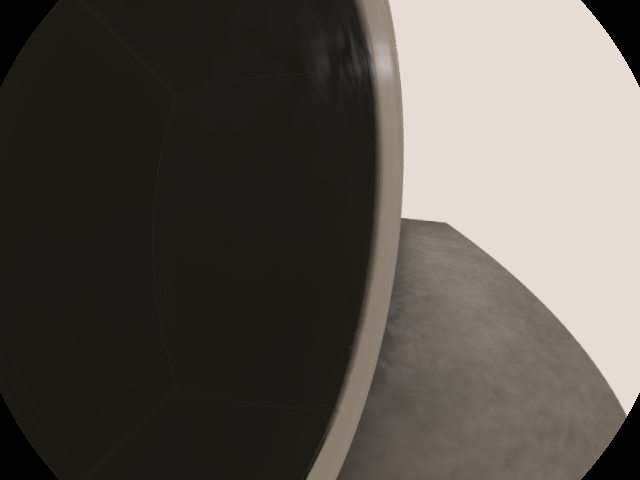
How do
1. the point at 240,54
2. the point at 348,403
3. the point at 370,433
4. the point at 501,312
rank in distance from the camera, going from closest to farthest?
the point at 348,403 < the point at 240,54 < the point at 370,433 < the point at 501,312

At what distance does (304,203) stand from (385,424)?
0.452 meters

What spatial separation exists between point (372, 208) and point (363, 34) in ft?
1.027

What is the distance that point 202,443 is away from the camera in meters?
0.048

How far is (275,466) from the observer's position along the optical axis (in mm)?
104

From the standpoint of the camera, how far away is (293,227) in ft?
0.355

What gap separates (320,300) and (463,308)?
0.840 meters

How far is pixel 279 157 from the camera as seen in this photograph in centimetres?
8.8

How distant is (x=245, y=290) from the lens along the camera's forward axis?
3.03 inches

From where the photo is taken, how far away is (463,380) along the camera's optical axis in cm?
37.3

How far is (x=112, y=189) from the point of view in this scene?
0.095ft

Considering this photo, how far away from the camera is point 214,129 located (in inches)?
2.09

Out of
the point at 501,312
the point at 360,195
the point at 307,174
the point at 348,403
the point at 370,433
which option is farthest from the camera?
the point at 501,312

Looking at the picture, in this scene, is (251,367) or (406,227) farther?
(406,227)

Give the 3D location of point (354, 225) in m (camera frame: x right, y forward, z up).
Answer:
(0.039, 0.241, 0.017)

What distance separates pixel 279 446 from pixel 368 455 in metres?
0.279

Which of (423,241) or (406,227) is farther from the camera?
(406,227)

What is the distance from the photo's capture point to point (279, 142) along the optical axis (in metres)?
0.086

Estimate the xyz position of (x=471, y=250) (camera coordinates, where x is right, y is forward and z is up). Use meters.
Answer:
(1.349, 1.570, -0.093)

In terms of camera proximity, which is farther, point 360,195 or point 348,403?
point 360,195

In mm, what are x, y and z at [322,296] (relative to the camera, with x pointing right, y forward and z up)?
(2, 163, -44)

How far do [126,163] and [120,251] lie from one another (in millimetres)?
19

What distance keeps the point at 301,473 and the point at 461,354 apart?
529 mm
